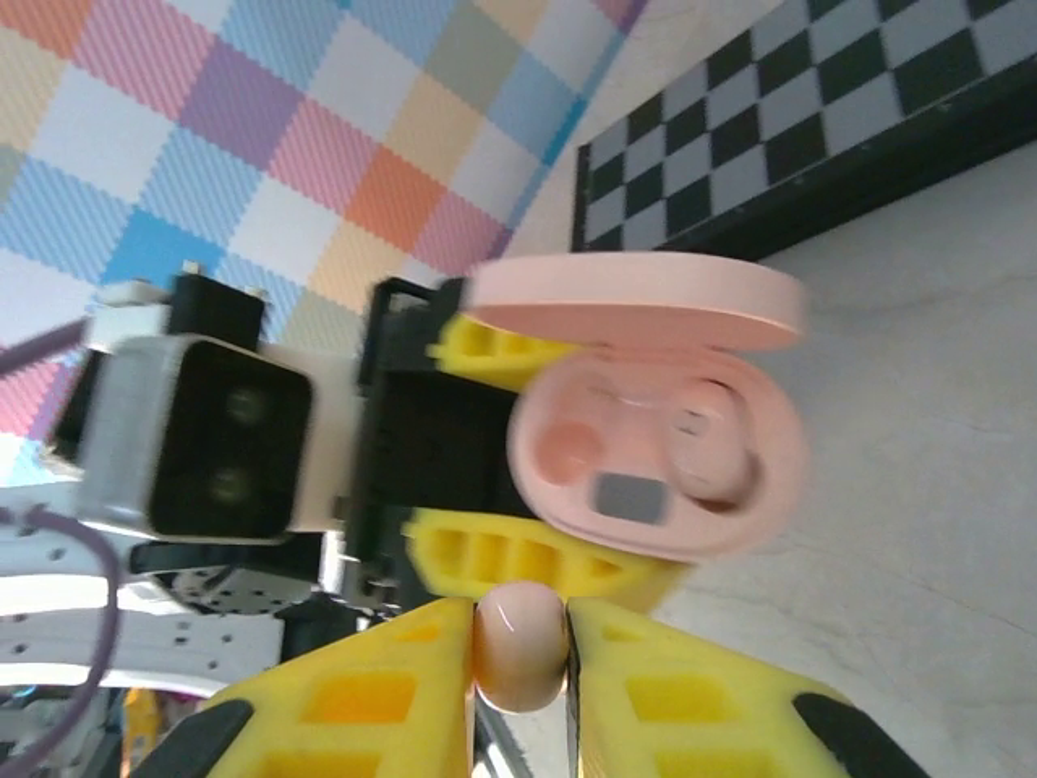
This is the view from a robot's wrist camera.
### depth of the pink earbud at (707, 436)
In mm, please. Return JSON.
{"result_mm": 112}

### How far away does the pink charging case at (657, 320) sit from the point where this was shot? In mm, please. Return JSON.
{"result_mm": 103}

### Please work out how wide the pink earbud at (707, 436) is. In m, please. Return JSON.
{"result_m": 0.014}

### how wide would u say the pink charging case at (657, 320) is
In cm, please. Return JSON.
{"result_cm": 5.7}

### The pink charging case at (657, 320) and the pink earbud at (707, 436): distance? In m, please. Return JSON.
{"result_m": 0.024}

